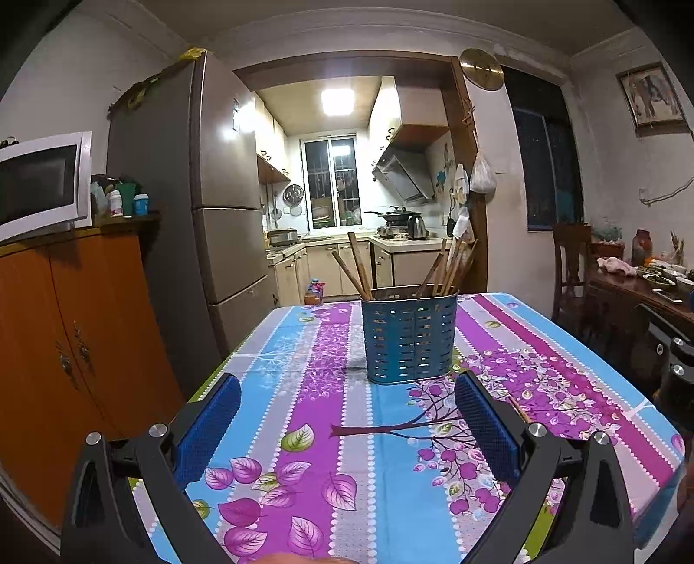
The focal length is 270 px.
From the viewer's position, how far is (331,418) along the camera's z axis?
0.35 m

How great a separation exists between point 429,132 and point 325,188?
2.08 m

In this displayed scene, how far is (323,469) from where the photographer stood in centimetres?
26.3

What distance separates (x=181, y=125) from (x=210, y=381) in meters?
0.93

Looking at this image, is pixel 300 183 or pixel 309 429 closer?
pixel 309 429

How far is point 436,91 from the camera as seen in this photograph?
1473 millimetres

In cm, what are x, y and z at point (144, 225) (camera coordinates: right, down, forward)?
(-76.4, -26.5, 77.3)

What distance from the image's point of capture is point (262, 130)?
6.949ft

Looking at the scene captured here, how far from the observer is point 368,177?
347.6cm

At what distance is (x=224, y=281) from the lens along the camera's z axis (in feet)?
3.11

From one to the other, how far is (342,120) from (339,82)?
102.8cm

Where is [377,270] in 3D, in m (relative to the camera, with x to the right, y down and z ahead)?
(0.321, -0.259, 2.723)

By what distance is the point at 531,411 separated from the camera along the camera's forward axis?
11.28 inches

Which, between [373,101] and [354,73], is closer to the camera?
[354,73]

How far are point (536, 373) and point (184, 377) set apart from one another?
121.8 centimetres

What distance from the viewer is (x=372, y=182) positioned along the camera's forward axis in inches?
136.85

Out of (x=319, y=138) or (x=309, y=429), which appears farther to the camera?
(x=319, y=138)

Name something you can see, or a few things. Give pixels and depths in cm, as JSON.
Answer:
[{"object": "floral tablecloth", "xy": [330, 412], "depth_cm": 36.3}]
